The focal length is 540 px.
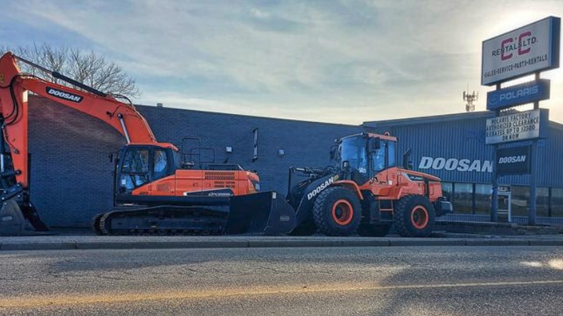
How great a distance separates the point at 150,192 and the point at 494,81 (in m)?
15.8

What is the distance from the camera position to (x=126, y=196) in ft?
54.0

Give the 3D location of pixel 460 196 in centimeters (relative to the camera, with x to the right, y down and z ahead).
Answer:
(977, 212, 2916)

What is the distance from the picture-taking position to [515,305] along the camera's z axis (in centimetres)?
628

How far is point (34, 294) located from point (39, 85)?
42.5ft

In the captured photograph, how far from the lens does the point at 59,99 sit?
1803 centimetres

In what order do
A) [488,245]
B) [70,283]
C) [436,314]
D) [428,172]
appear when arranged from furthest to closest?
[428,172]
[488,245]
[70,283]
[436,314]

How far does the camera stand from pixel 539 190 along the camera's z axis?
101 ft

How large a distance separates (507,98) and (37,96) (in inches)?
753

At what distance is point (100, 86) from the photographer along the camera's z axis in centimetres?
3867

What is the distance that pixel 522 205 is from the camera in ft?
99.5

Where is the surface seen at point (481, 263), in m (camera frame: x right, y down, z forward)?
(3.62, 1.92, 9.66)

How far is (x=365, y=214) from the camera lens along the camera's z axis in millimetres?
17092

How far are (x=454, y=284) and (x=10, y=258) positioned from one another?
23.6ft

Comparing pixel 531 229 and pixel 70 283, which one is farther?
pixel 531 229

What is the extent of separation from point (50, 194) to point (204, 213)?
7925 mm

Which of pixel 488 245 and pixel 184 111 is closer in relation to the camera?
pixel 488 245

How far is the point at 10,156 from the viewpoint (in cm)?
1746

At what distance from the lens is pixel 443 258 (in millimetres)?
10403

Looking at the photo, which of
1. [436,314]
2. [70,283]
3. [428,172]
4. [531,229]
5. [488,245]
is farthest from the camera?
[428,172]

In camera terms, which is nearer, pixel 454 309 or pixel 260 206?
pixel 454 309

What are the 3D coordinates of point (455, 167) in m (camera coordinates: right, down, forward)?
(9.51, 0.53, 29.19)

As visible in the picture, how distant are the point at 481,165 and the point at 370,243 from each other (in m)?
18.7
